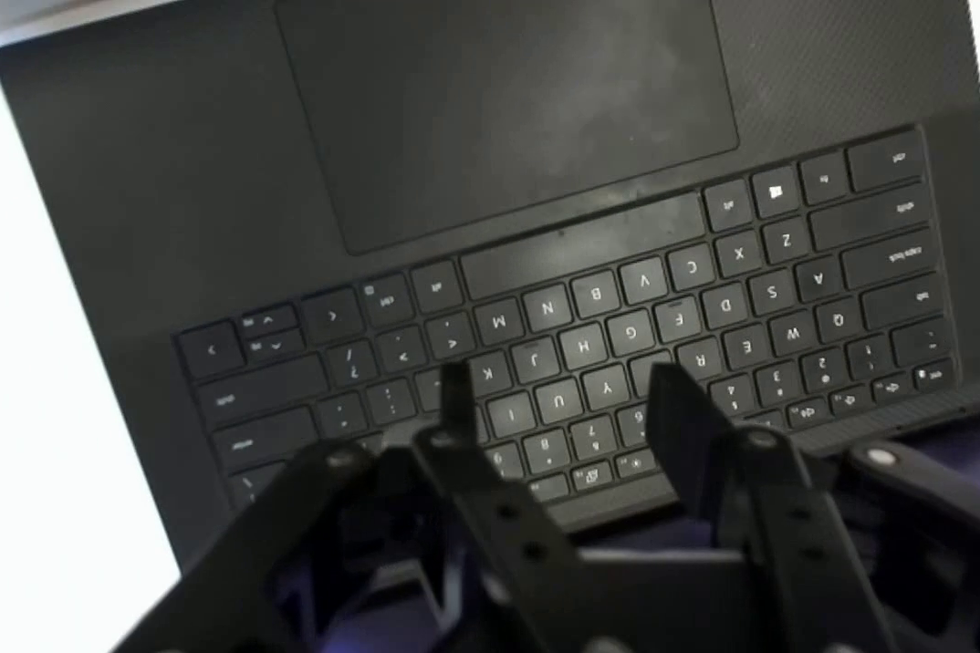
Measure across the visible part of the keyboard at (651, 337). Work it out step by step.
True span ~ 28.4 cm
Opposite edges: (217, 455), (939, 260)
Span in the image = sqrt((939 - 217)**2 + (455 - 260)**2) = 748 px
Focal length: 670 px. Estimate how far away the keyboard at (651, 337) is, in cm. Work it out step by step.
Distance from the camera = focal length * true span / span in the image = 670 * 28.4 / 748 = 25.4 cm
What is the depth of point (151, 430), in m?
0.245
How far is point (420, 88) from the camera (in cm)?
23.5
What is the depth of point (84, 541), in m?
0.251
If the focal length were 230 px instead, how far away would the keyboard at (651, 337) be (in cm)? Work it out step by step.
Distance from the camera = focal length * true span / span in the image = 230 * 28.4 / 748 = 8.7 cm
